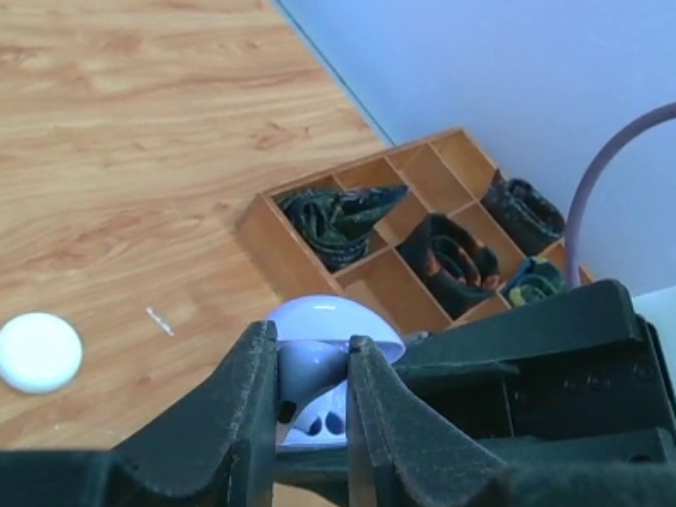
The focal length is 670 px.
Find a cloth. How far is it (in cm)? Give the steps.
Position in the image: (332, 220)
Opposite edges: (342, 192), (345, 266)
Span in pixels = √((345 - 342)² + (266 - 192)²) = 74 px
True span ≈ 5.8 cm
Depth = focal length × true span / span in pixels = 670 × 5.8 / 74 = 52.5 cm
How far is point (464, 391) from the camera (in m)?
0.240
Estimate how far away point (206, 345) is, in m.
0.474
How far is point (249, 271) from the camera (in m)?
0.536
